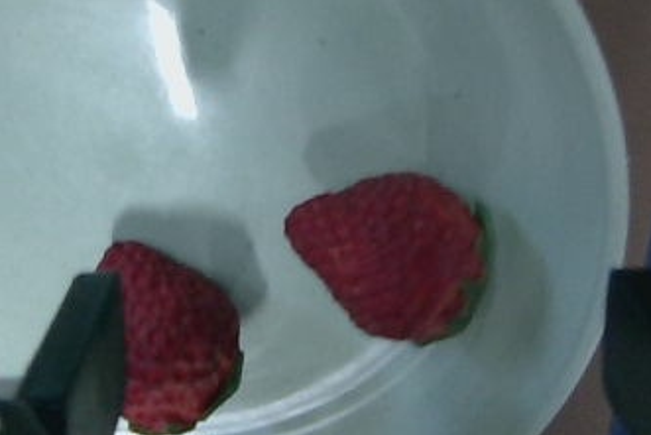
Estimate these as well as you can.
Looking at the strawberry @ [392, 245], how wide is it? Use inches. Round it. Digits only.
=> 1
Estimate depth: the strawberry @ [392, 245]. Use inches. Round it. Digits only.
=> 6
